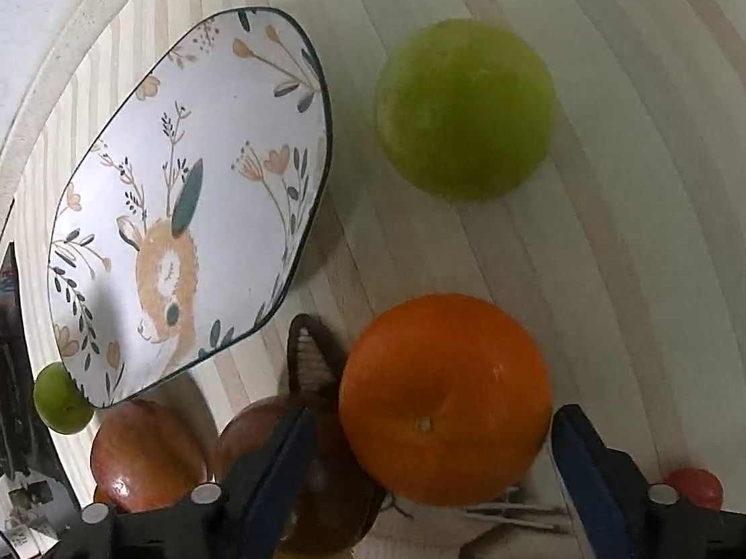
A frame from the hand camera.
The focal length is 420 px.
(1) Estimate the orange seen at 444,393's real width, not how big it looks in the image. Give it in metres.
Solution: 0.057
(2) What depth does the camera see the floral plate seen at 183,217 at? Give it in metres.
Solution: 0.181
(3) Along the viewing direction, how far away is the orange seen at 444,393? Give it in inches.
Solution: 3.8
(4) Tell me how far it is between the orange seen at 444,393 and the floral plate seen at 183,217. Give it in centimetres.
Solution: 16.8
